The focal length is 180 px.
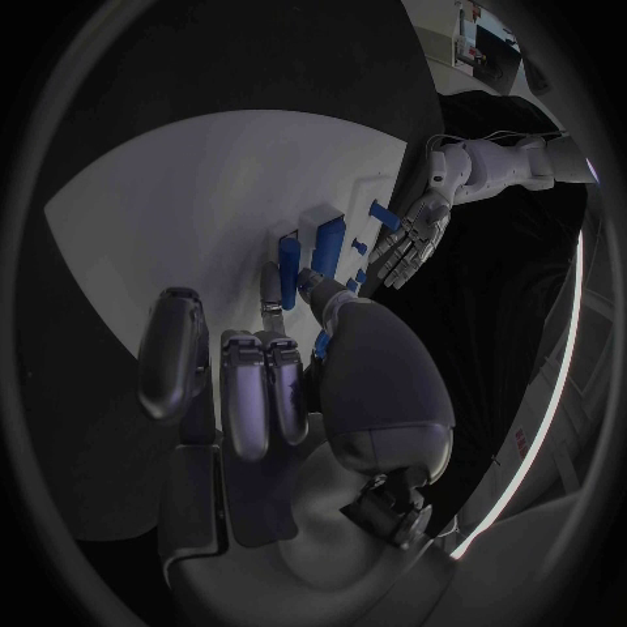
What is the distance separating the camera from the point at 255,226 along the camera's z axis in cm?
10.8

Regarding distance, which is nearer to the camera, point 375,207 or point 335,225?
point 335,225

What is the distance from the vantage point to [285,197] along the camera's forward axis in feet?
0.374

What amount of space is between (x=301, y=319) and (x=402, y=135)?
10.71 inches

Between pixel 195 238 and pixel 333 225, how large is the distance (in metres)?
0.101

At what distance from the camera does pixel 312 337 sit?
13.12 inches

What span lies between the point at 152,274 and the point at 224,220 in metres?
0.047

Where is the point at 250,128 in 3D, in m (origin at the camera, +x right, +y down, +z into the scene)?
(-0.031, -0.078, 0.069)

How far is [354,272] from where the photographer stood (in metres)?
0.311

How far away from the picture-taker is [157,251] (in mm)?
66

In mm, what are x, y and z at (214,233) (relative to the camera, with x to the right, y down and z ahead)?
(-54, -37, 88)

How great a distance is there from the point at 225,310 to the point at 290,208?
0.079m

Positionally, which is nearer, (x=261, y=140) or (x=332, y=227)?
(x=261, y=140)

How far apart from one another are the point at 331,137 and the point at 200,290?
131mm

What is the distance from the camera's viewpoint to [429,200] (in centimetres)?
29.0

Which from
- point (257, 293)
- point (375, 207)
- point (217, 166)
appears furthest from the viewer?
point (375, 207)

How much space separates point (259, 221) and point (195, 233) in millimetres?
43

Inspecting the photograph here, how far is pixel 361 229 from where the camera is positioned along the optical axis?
23.1 centimetres

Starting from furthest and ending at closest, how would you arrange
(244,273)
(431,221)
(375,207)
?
(431,221) → (375,207) → (244,273)

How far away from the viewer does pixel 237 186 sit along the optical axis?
84 millimetres

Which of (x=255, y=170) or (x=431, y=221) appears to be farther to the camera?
(x=431, y=221)

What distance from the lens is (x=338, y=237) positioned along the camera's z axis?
0.139 metres

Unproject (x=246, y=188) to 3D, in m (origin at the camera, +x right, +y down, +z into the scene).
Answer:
(-0.036, -0.058, 0.089)
